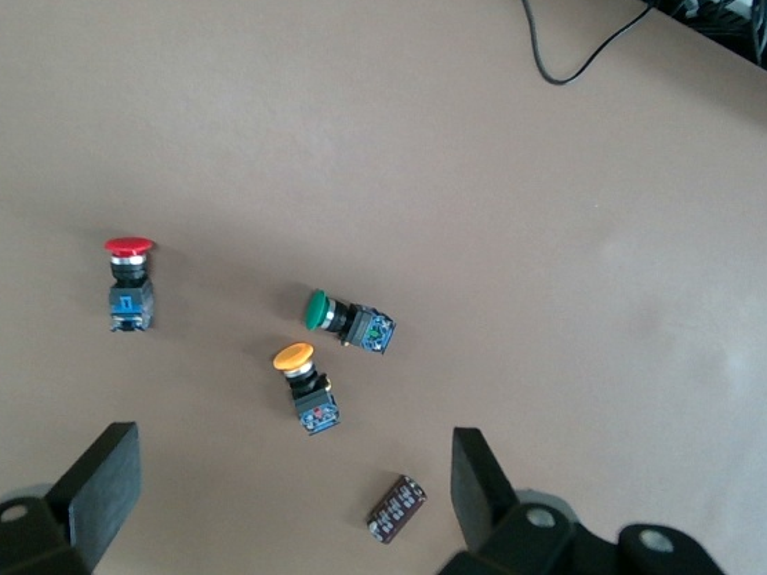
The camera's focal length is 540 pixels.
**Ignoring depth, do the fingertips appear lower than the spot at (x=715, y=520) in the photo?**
no

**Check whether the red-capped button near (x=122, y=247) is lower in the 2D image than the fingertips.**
no

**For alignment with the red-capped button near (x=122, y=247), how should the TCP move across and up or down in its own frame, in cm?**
left by 16.6 centimetres, up by 2.6 centimetres

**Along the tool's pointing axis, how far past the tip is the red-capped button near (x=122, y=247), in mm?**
290 millimetres

